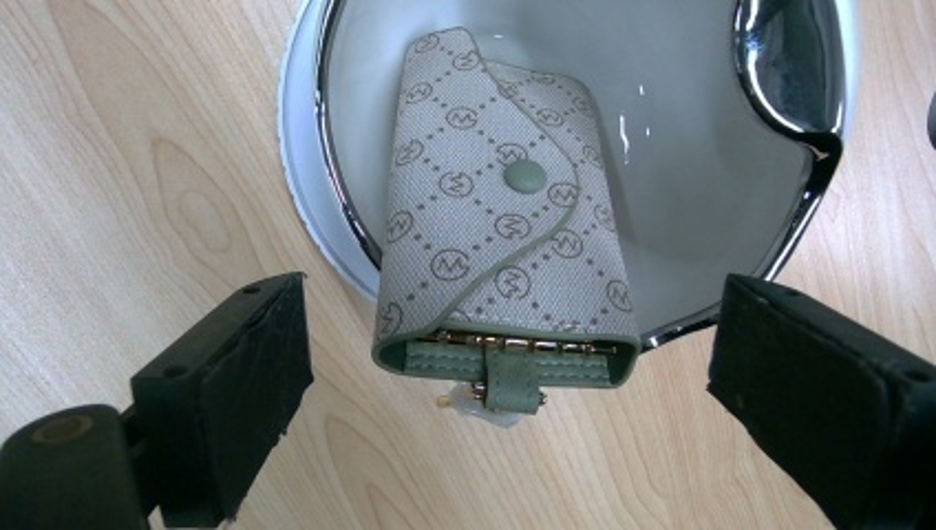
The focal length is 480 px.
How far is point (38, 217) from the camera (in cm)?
16.2
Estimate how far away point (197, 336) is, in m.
0.07
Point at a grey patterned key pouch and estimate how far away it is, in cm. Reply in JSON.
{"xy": [504, 308], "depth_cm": 10.6}
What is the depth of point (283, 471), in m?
0.20
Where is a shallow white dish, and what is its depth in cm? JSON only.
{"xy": [676, 100], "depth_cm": 14.2}
